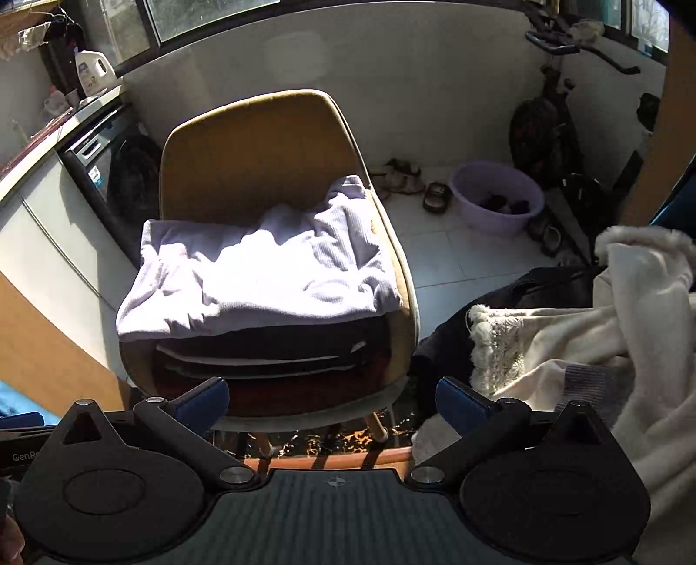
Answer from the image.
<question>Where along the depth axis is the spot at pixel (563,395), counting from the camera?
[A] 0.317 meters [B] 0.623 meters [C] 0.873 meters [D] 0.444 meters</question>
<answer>A</answer>
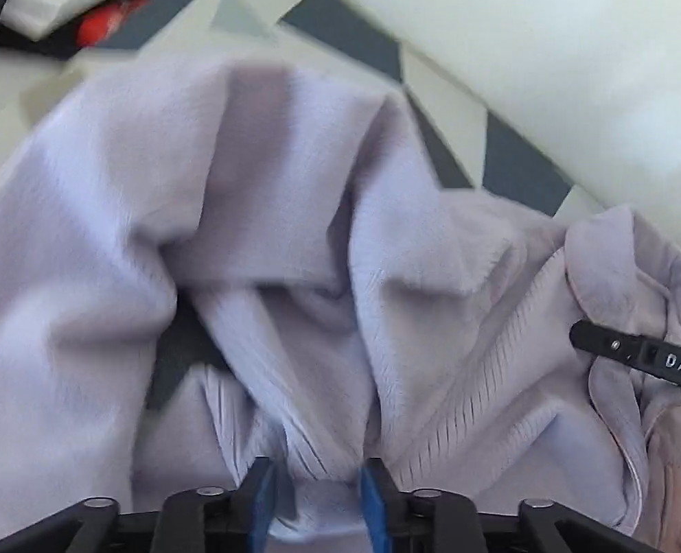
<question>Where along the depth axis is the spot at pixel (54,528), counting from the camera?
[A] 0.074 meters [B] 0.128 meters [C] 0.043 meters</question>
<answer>A</answer>
